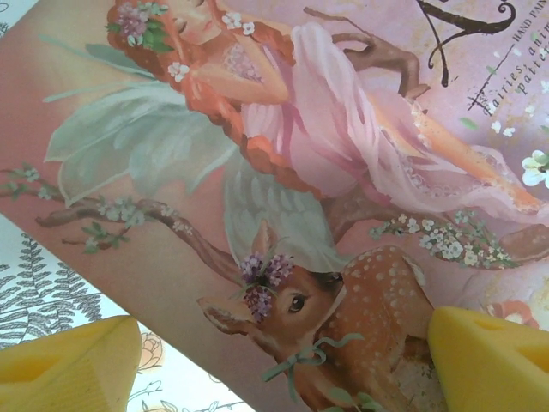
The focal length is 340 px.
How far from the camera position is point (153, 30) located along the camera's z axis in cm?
9.5

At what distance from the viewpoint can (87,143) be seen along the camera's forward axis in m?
0.091

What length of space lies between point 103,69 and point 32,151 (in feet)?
0.097

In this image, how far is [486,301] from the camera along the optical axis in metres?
0.092

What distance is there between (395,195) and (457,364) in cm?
4.4

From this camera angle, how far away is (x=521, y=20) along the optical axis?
106mm

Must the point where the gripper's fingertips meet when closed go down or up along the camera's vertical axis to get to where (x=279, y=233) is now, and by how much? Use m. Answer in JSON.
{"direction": "up", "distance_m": 0.027}

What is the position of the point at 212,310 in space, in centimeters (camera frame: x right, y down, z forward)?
(-1.7, 2.7, 8.6)

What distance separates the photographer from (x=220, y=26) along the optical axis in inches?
3.80

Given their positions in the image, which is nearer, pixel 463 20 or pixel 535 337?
pixel 535 337

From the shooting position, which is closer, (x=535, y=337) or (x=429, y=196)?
(x=535, y=337)

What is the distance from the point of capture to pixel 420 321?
9.0cm

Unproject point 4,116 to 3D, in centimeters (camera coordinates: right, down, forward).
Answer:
(-7.4, -2.4, 8.9)

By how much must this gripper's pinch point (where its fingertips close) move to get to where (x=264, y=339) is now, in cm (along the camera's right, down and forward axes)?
(-0.5, 0.0, -0.8)

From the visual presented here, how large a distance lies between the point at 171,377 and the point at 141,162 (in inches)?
4.74

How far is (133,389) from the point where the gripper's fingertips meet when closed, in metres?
0.112

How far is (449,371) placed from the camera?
0.082 metres

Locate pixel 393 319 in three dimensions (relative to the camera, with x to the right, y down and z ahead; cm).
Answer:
(3.1, 3.0, 8.9)

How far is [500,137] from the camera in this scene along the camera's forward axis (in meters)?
0.099

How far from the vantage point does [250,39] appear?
0.097 metres

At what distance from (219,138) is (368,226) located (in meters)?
0.048

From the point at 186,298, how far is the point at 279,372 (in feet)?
0.100

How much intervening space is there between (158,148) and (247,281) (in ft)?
0.143

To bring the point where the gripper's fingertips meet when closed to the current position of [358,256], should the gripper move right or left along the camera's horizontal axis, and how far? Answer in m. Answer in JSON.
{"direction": "right", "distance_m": 0.020}
